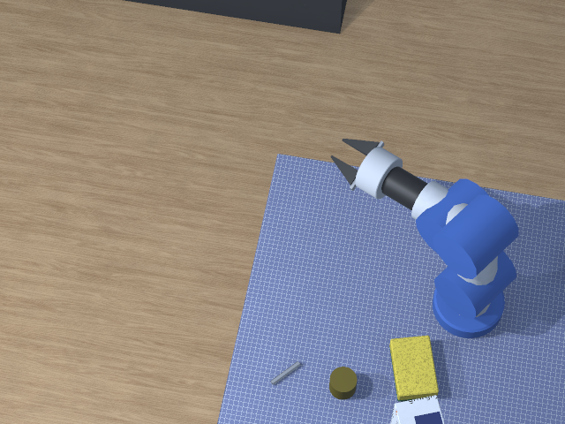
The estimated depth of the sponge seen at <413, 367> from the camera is 2.40 m.
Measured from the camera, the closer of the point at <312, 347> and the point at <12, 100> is the point at <312, 347>.
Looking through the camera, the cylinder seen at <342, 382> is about 2.38 m away.
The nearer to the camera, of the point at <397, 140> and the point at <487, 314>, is the point at <487, 314>.
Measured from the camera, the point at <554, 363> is 2.44 m away.
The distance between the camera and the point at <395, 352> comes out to 2.41 m.
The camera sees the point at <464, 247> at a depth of 2.21 m.
